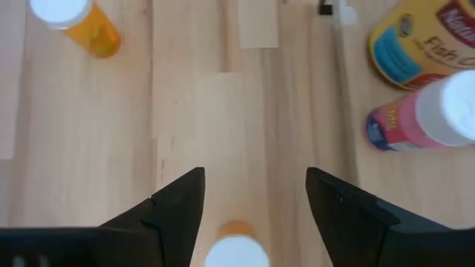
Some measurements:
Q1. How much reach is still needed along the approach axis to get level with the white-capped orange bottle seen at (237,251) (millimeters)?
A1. 28 millimeters.

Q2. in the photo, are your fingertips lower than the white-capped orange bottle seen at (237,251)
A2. No.

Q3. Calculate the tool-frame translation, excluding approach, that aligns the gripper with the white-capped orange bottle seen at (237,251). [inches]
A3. Left 0.4 inches, down 2.9 inches.

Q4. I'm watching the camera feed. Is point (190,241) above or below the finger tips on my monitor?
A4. Below.

